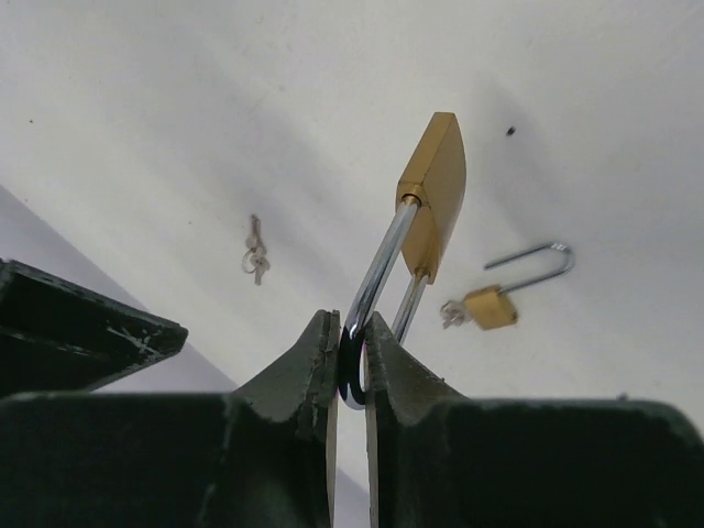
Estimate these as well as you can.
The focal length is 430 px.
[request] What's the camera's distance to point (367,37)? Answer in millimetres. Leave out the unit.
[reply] 231
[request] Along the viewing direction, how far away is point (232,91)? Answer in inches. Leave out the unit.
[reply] 11.7
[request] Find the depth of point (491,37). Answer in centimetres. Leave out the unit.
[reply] 20.4
